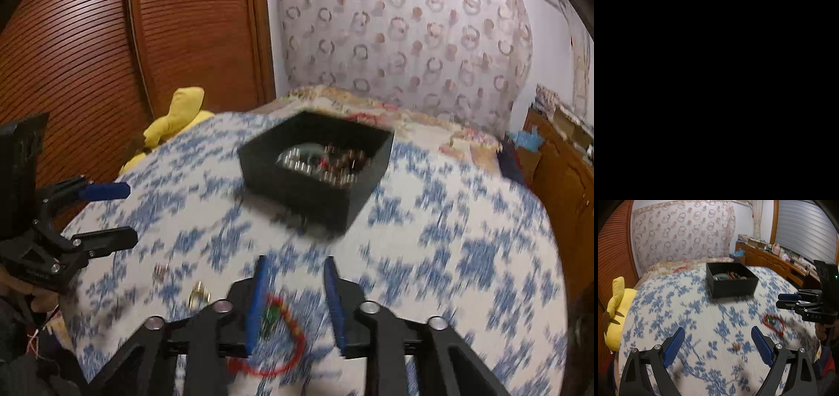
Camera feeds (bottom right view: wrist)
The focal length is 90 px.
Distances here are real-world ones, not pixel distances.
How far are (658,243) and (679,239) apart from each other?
0.461m

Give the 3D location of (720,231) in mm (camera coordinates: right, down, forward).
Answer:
(49, -1609, 1658)

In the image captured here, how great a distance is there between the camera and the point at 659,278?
0.321 m

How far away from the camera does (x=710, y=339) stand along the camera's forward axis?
16.2 centimetres

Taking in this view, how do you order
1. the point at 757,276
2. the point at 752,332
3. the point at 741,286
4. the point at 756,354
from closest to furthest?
the point at 752,332 → the point at 756,354 → the point at 741,286 → the point at 757,276

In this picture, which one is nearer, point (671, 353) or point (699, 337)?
point (671, 353)

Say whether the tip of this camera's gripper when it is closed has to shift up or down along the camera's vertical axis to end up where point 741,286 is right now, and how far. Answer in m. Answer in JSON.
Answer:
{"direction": "up", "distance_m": 0.077}

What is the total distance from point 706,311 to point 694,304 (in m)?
0.037

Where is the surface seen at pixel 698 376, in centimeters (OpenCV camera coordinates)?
(-3.2, 11.6, 10.8)

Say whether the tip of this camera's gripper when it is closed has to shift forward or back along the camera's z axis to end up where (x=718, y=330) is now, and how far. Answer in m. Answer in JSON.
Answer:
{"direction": "forward", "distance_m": 0.046}

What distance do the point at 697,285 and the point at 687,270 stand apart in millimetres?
886

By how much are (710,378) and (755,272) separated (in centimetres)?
44.7

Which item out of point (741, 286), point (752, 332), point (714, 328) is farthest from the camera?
point (741, 286)

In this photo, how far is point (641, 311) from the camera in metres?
0.188

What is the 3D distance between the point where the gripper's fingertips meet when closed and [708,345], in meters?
0.050

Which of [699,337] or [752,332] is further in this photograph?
[699,337]

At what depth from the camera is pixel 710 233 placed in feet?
5.350

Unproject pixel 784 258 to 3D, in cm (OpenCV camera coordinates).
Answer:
(107.4, -71.5, 110.3)

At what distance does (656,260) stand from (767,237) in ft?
8.335

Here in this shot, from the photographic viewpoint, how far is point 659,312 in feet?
0.635

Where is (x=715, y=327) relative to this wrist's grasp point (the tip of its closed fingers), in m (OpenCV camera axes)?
(-0.005, 0.015, 0.051)

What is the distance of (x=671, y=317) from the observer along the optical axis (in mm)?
189

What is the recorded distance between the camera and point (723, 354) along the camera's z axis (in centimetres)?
14.1

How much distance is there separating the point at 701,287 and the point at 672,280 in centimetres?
12.4

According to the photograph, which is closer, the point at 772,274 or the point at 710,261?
the point at 772,274

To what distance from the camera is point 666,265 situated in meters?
1.087

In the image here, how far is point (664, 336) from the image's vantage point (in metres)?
0.152
